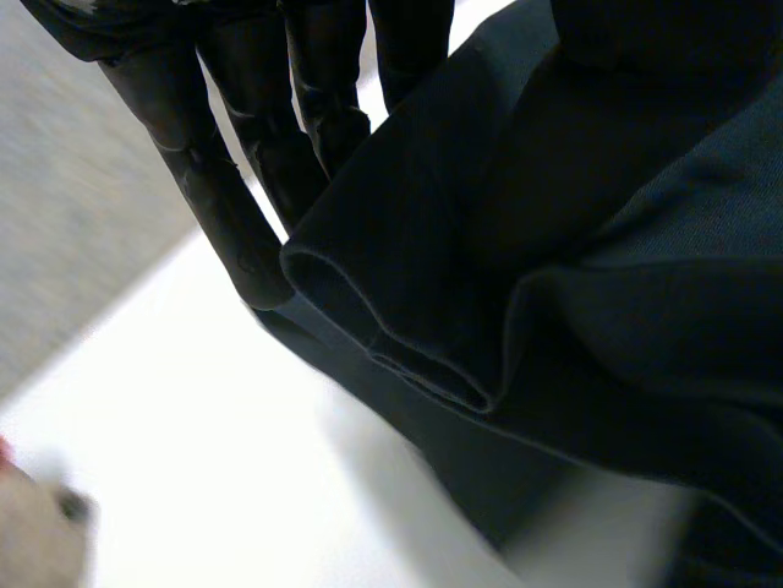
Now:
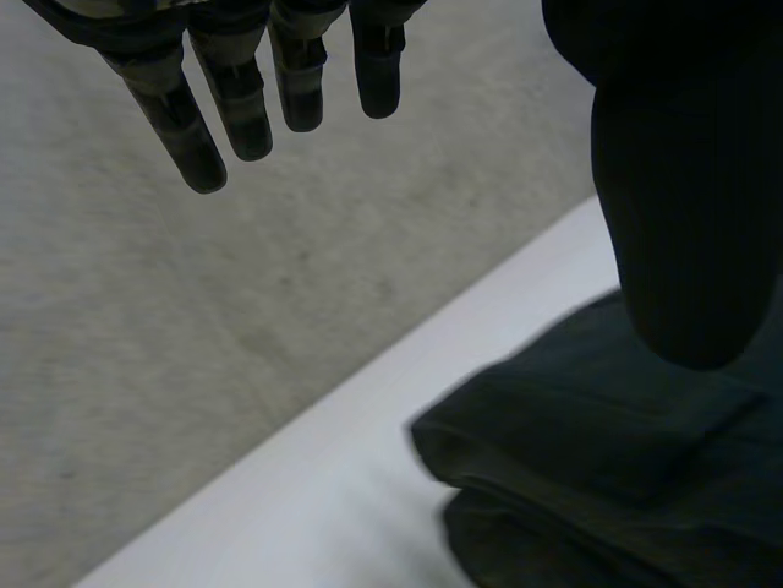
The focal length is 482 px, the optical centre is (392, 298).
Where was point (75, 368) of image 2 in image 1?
[53, 116]
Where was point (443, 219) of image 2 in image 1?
out of view
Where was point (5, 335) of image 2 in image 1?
out of view
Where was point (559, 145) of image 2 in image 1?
out of view
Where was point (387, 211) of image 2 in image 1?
out of view
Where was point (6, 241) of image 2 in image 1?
out of view
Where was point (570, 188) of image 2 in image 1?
out of view
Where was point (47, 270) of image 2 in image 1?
out of view
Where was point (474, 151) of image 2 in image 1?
out of view
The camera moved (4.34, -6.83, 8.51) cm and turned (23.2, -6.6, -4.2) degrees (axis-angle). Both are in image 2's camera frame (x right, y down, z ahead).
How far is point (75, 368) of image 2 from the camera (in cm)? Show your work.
Match in image 1: (53, 116)
Lens distortion: small
With the camera's turn undone = (53, 116) rotated by (-23.2, 6.6, 4.2) degrees = (155, 305)
Disparity in x = 155 − 75 = 80 px
Pixels from centre = 155 − 392 = -237 px
Depth = (focal length × move right − pixels from centre × move ahead) / disparity = (482 × 4.34 − (-237) × 8.51) / 80 = (2091.88 − (-2016.87)) / 80 = 4108.75 / 80 = 51.4 cm
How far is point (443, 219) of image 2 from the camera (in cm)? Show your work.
Match in image 1: out of view, so can't triangulate
Estimated depth ≈ 71.4 cm
